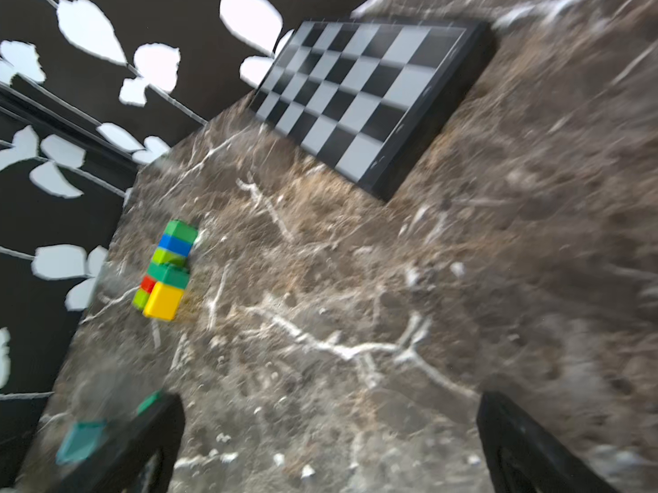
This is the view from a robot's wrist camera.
forward gap from the gripper tips along the approach axis to the fuzzy checkered board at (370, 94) = 22.6 centimetres.
in-plane offset from the tool axis to the fuzzy checkered board = 3.7 centimetres to the right; 7.2 centimetres up.
